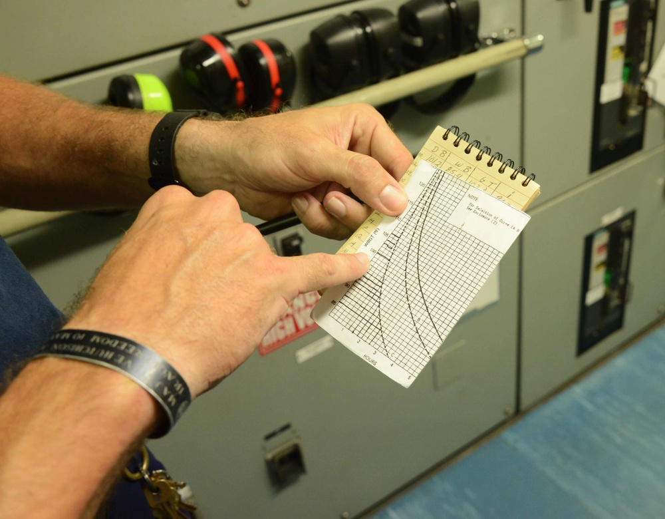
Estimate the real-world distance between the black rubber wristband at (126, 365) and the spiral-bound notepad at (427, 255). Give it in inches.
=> Around 7.0 inches
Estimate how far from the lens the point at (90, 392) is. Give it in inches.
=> Around 12.4 inches
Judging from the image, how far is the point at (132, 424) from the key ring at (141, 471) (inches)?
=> Around 4.8 inches
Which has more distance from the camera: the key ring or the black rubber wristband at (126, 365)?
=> The key ring
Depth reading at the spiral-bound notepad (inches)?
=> Around 16.3 inches
